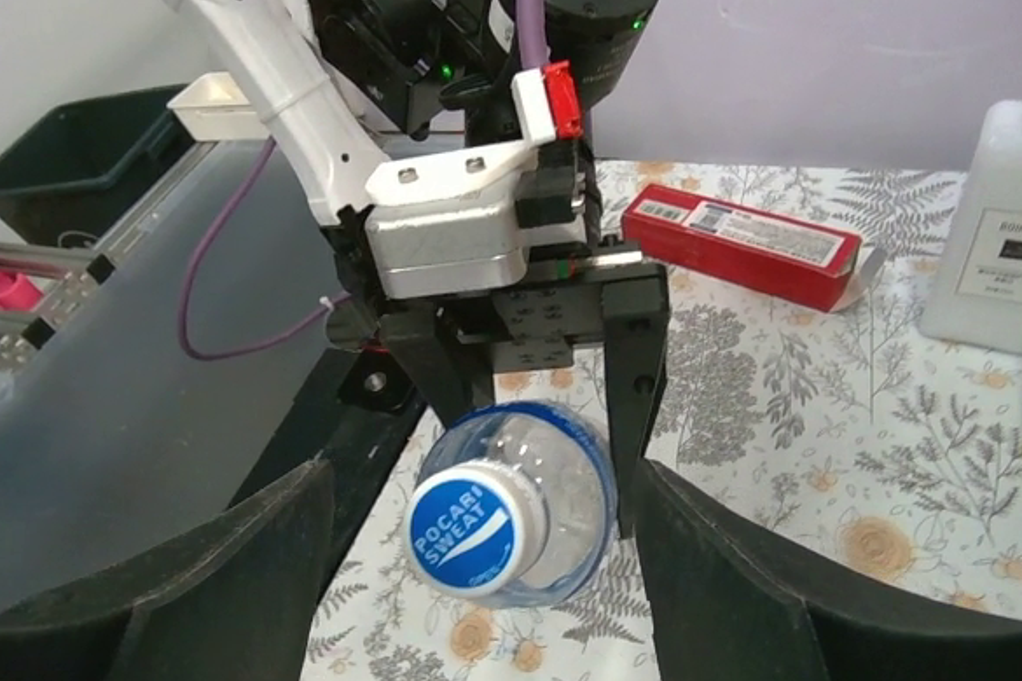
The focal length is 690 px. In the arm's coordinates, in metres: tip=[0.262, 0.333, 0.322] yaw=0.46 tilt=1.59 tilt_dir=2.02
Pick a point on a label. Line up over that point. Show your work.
Label: pixel (1005, 268)
Spot straight below the gripper: (486, 484)
Error right in the image ≈ 0.284 m
Error up in the image ≈ 0.250 m
Image right, in the arm's axes = (cos(yaw), sin(yaw)) = (cos(0.46), sin(0.46)) = (0.896, 0.444)
Image up, in the arm's axes = (-sin(yaw), cos(yaw)) = (-0.444, 0.896)
Move = error right · image right + error up · image up = 0.284 · (0.896, 0.444) + 0.250 · (-0.444, 0.896) = (0.143, 0.350) m
Target = tip + move = (0.262, 0.333) + (0.143, 0.350) = (0.405, 0.683) m
Distance to move = √(0.143² + 0.350²) = 0.378 m
Lined up to begin with (within 0.02 m)? 0.378 ≥ 0.02, so no
